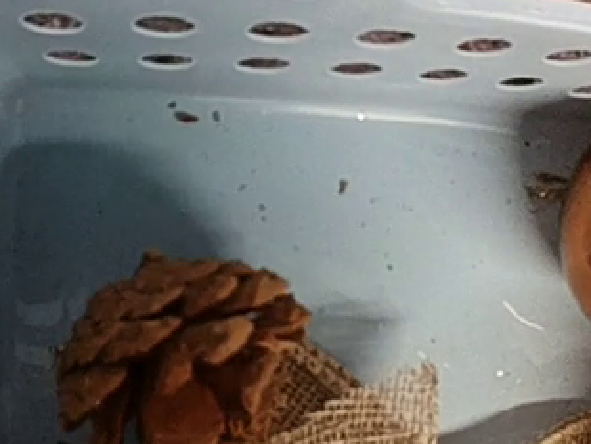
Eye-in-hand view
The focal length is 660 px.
Input: Which one is more distant from the lens: the point at (257, 29) or the point at (4, 312)?
Output: point at (4, 312)
Input: Which one is more distant from the lens: the point at (65, 347) or the point at (569, 291)?
Output: point at (569, 291)
Input: What's the camera depth reading for the point at (18, 310), in cm? Just the number.
Output: 11.0
Input: What is the depth value of the point at (316, 402), in cm? Just the number.
Output: 10.7
